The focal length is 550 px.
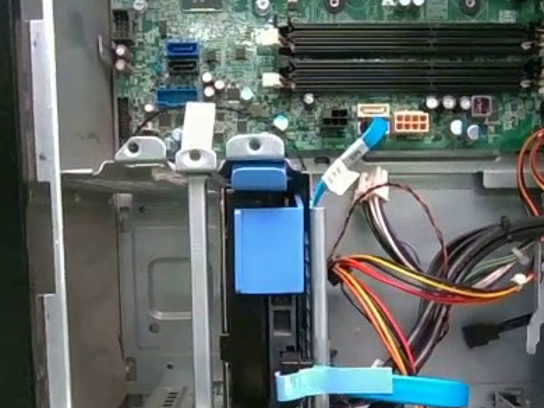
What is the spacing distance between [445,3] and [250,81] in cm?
11.5

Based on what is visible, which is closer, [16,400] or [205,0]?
[16,400]

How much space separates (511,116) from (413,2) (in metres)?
0.083

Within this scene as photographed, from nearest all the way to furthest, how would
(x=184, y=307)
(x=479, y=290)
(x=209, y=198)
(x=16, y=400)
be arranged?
1. (x=16, y=400)
2. (x=209, y=198)
3. (x=479, y=290)
4. (x=184, y=307)

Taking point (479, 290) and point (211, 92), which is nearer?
point (479, 290)

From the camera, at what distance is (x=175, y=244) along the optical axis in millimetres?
321

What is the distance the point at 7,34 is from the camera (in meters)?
0.151

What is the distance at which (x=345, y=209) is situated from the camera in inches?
12.52

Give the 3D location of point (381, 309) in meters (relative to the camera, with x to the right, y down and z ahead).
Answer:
(0.052, 0.050, 0.257)

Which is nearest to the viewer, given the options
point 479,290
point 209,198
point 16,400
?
point 16,400

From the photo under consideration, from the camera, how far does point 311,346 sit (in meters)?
0.176

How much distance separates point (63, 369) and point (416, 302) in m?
0.215

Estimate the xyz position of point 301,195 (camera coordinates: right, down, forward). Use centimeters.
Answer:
(1.0, -0.2, 17.9)

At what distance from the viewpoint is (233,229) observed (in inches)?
6.66

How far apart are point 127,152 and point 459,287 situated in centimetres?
16.3

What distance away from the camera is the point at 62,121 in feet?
0.751

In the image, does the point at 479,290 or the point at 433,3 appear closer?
the point at 479,290

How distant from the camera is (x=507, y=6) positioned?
1.019 feet

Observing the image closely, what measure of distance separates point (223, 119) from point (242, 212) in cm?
14.8

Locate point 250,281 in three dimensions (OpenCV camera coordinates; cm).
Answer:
(-0.7, 2.4, 16.7)

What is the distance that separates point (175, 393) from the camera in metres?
0.297

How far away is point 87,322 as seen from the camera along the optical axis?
0.805 ft
